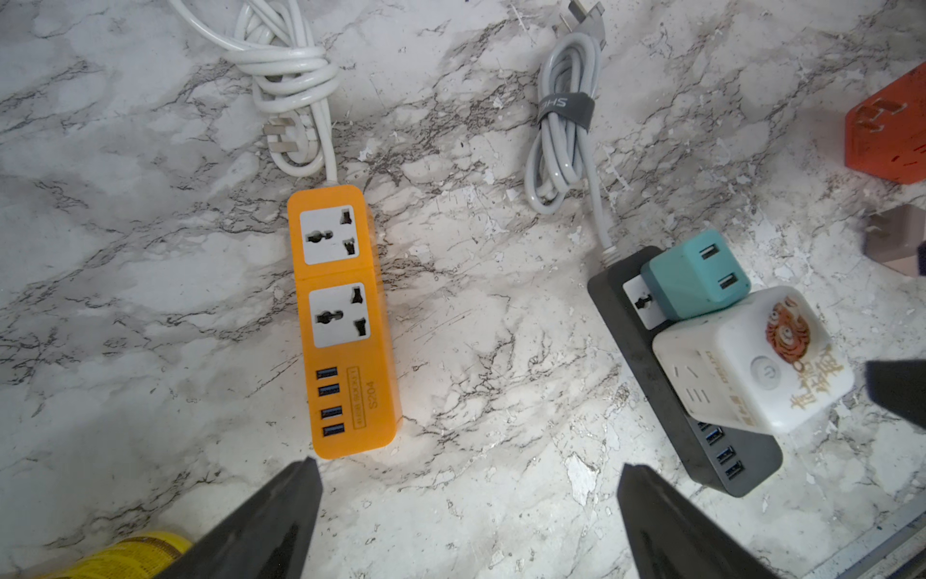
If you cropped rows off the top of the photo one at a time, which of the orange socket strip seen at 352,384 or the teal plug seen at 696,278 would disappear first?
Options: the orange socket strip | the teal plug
the teal plug
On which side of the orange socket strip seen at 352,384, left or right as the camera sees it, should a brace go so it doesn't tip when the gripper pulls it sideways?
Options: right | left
right
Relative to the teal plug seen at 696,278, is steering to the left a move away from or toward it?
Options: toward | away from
away from
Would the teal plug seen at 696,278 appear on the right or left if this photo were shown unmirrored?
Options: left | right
right
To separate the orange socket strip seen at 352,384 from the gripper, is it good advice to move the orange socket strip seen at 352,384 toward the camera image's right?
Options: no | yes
no
